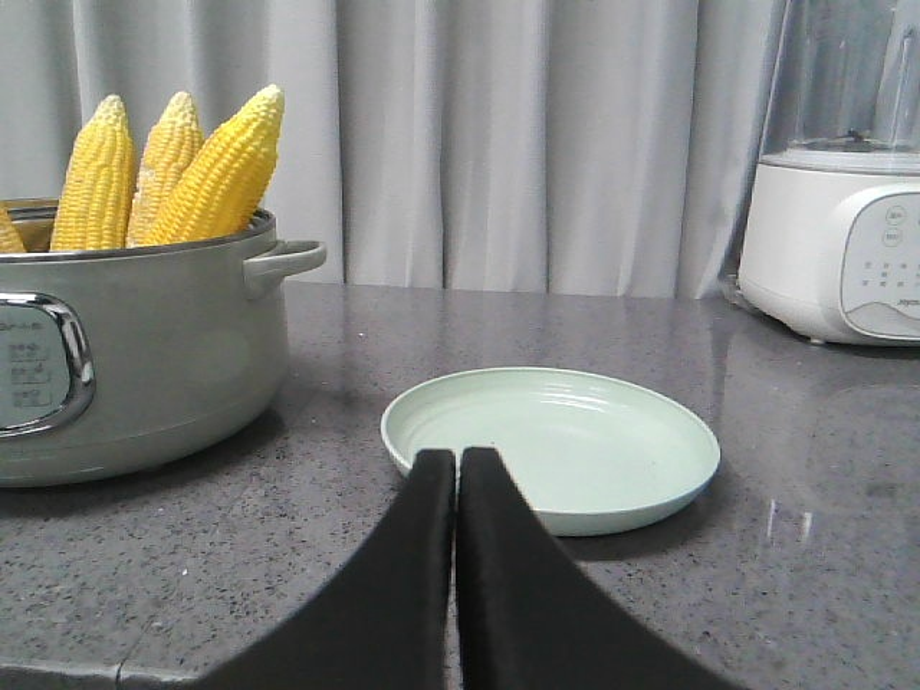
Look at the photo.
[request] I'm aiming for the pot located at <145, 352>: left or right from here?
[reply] left
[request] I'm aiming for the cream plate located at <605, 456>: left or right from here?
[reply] right
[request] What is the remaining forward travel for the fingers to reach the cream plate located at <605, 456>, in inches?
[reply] 10.8 in
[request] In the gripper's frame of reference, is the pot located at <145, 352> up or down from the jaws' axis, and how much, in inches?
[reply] 3.1 in down
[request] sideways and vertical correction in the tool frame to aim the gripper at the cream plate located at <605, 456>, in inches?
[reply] 3.6 in to the right; 6.4 in down
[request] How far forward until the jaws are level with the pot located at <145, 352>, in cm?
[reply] 24.2 cm
